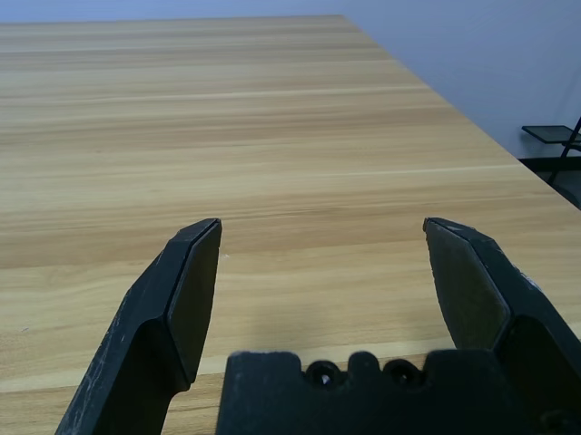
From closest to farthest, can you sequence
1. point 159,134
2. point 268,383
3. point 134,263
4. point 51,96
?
point 268,383, point 134,263, point 159,134, point 51,96

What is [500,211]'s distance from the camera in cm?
25.3

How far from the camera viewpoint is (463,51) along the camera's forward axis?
1.262 metres

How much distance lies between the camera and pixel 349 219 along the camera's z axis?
9.78 inches

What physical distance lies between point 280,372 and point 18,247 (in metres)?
0.236

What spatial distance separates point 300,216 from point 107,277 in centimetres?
12.8

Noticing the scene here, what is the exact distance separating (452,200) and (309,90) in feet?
0.923

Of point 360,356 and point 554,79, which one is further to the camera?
point 554,79

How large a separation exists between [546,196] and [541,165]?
1.715 m

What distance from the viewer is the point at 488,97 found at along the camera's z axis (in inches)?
55.53

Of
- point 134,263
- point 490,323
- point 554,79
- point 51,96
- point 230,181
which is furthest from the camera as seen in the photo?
point 554,79

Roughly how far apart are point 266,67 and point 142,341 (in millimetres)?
555

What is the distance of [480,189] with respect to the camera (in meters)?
0.277

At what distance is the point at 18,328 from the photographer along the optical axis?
17.7cm

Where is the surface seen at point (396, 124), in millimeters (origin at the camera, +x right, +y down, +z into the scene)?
(118, -99, 382)

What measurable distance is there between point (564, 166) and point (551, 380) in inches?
80.14

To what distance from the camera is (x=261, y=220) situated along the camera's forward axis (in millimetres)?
249

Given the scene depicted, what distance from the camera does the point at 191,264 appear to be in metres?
0.093

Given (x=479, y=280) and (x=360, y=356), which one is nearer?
(x=360, y=356)

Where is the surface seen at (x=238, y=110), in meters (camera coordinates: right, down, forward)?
(-0.056, -0.125, 0.418)

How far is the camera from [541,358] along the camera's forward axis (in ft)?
0.240

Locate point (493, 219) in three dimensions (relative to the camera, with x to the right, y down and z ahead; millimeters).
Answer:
(144, 2, 246)
